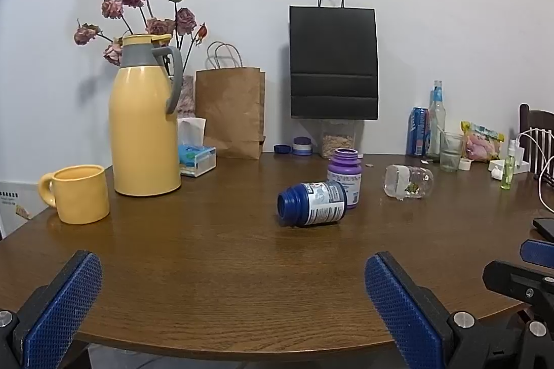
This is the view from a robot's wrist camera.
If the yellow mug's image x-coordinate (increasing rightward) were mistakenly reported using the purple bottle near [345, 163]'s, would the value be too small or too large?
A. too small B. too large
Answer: B
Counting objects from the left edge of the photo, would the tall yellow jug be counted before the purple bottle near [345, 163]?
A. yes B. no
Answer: A
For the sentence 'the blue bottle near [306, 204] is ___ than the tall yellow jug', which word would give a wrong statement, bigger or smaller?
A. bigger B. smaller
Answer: A
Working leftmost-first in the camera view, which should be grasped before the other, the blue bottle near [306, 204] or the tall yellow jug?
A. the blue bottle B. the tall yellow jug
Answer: B
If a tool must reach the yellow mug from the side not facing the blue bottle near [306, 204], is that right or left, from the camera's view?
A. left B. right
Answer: A
